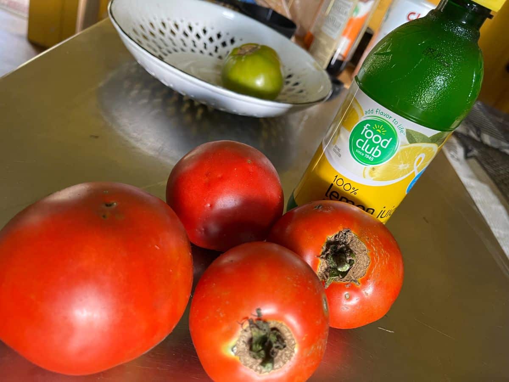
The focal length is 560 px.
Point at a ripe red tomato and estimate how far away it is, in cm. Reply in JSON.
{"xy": [345, 259], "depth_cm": 30.2}
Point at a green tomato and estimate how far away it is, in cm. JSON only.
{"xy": [253, 71], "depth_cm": 46.3}
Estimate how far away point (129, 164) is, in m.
0.399
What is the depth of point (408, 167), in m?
0.337
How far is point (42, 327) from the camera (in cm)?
24.7
